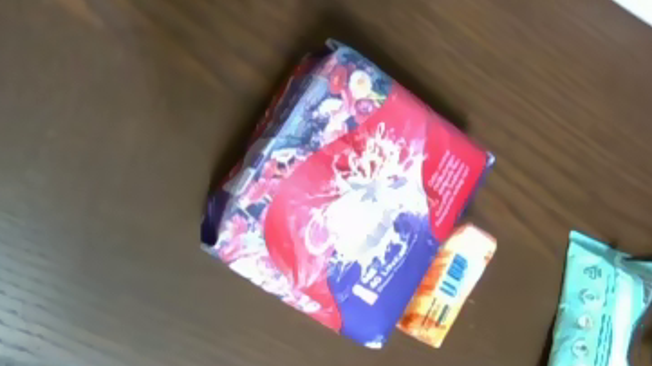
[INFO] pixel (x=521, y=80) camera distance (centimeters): 42.0
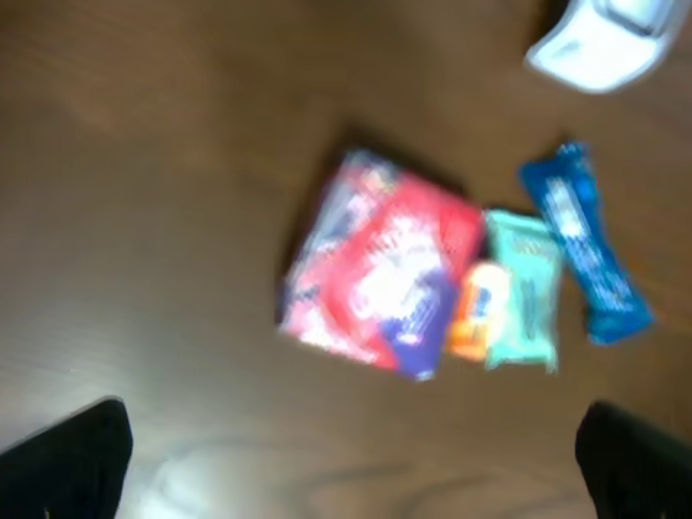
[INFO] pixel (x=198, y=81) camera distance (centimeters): 32.4
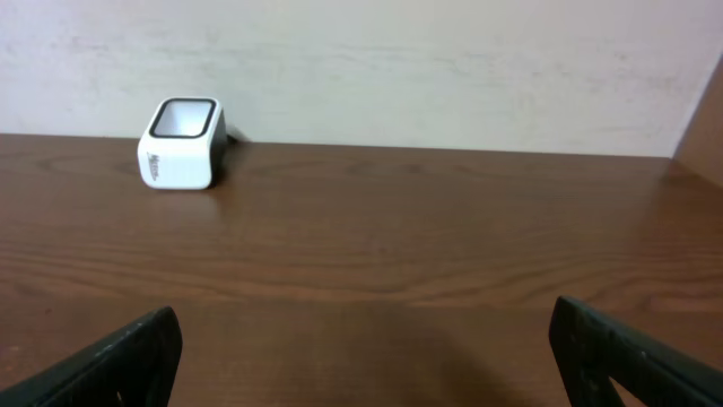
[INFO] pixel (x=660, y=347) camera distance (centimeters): 6.6
